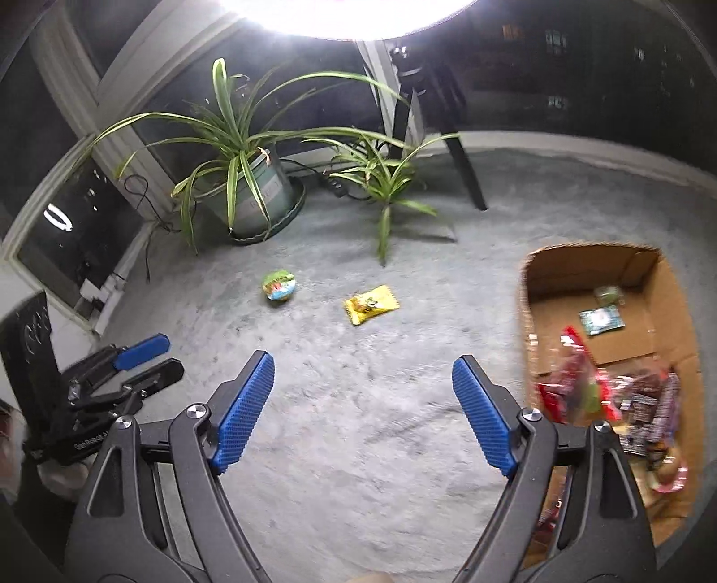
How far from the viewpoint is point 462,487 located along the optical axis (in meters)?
0.161

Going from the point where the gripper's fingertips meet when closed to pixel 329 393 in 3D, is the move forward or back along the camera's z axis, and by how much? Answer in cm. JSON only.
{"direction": "forward", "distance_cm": 11.3}

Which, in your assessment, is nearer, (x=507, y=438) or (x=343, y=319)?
(x=507, y=438)

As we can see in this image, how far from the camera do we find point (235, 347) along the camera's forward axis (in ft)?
1.010

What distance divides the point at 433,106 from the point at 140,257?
2.560ft

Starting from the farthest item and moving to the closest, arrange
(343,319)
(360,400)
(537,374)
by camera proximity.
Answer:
(343,319) > (360,400) > (537,374)

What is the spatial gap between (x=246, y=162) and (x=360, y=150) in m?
0.136

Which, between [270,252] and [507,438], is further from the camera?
[270,252]

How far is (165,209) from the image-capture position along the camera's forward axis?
2.155 feet

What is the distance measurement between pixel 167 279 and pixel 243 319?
27.6 cm

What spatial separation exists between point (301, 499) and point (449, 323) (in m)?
0.215

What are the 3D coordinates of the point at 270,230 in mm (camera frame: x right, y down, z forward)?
(-132, -79, 392)

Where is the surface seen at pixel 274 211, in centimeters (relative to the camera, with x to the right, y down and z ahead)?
(-12.6, -10.8, 39.1)

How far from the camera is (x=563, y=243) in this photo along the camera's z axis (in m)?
0.246

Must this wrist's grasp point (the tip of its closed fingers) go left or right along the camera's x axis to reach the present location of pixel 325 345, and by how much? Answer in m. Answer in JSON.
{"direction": "left", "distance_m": 0.036}

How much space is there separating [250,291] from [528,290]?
12.95 inches

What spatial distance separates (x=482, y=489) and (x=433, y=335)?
0.481 ft

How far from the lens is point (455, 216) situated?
314mm

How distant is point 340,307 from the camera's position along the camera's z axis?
0.293 m

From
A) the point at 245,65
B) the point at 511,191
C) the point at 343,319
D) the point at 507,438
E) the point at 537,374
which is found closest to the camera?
the point at 507,438

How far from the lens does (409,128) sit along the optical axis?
14.30 inches

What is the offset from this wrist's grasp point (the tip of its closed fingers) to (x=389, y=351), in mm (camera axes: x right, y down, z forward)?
(26, 26, 120)

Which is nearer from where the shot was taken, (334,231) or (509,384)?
(509,384)

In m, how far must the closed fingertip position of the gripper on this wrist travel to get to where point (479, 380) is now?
0.057

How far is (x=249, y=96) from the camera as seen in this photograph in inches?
12.50

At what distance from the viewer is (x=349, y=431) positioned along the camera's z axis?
8.54 inches

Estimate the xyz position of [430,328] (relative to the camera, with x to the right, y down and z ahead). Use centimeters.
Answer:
(6.6, 4.2, 24.8)
